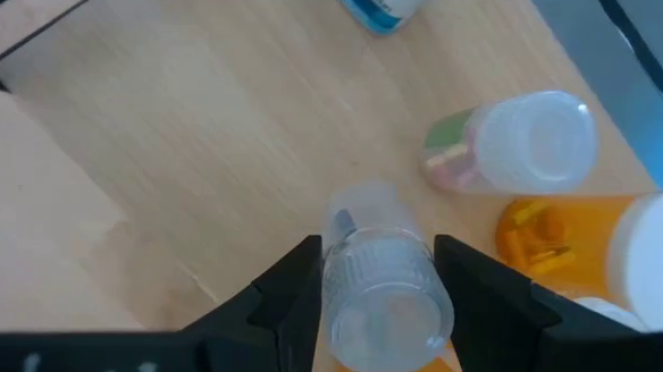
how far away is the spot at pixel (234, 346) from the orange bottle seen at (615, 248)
It's about 116 millimeters.
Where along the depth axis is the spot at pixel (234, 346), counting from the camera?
I'd say 42 millimeters.
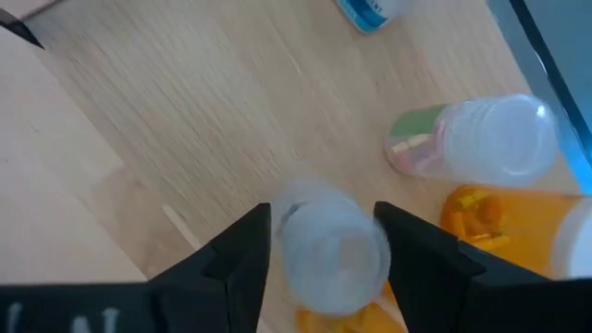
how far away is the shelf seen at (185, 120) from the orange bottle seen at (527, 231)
It's about 151 millimeters.
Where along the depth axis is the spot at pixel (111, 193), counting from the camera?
I'd say 261 millimeters.
